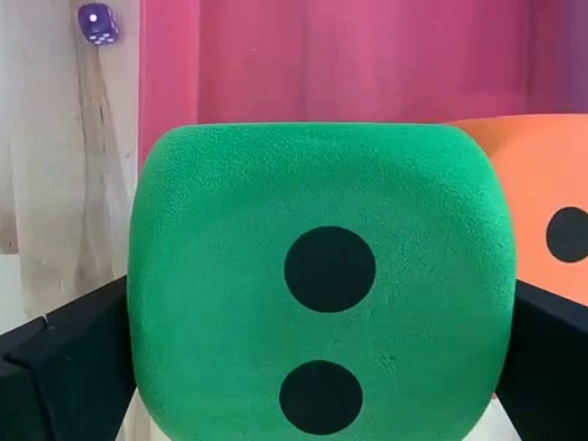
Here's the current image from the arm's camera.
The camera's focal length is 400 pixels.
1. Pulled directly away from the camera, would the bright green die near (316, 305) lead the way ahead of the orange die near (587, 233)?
no
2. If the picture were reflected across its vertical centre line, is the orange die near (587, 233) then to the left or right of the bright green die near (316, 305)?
left
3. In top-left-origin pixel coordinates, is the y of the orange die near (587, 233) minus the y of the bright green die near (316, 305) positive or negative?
negative
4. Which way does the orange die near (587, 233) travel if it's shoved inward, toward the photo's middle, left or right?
left
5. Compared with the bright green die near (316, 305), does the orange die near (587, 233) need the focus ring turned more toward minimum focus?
no
